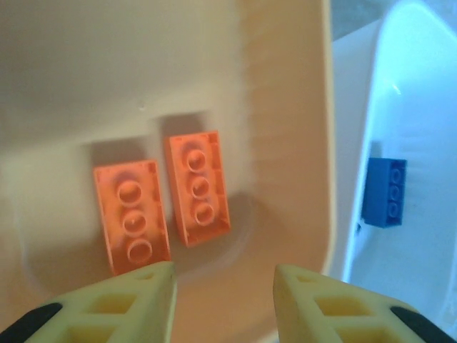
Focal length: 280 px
[request] Would nudging the orange brick at (127, 187) leftward in the camera's view give it more room from the blue brick at (386, 173)?
[A] yes
[B] no
[reply] A
[request] If the blue brick at (386, 173) were shoved sideways into the orange brick at (127, 187), which side of the blue brick at (386, 173) would take the hit, left or right, as the camera sees it?
[A] right
[B] left
[reply] B
